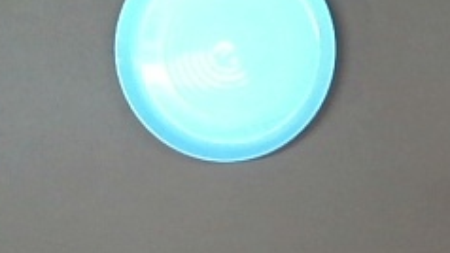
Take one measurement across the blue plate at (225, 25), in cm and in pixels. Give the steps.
Actual span ≈ 18.5 cm
Edge pixels: (116, 49), (335, 49)
Span in the image = 335 - 116 = 219 px
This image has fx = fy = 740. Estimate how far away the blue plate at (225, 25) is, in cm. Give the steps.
Depth = focal length · actual span / span in the image = 740 · 18.5 / 219 = 62.5 cm
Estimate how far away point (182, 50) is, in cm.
62.3
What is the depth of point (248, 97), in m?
0.625
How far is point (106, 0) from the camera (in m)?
0.629
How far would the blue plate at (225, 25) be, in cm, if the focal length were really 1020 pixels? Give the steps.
Depth = focal length · actual span / span in the image = 1020 · 18.5 / 219 = 86.2 cm
